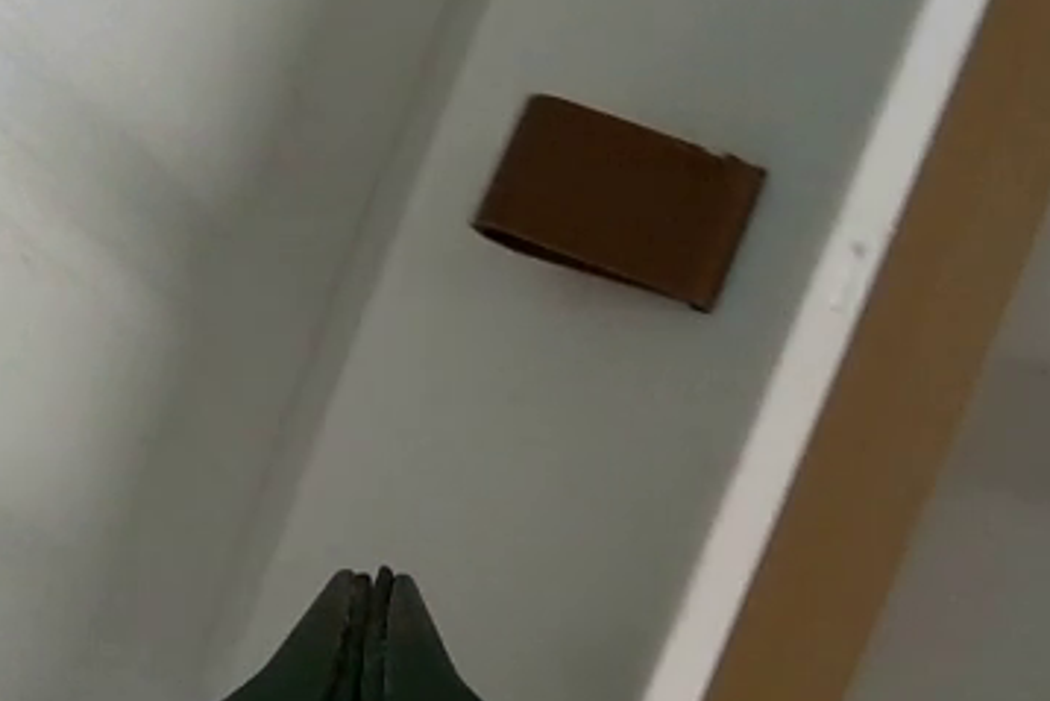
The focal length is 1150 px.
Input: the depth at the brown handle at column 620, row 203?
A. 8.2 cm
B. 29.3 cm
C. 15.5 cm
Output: C
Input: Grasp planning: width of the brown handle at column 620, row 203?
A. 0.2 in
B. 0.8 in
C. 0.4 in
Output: B
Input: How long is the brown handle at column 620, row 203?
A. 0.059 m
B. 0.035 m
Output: B
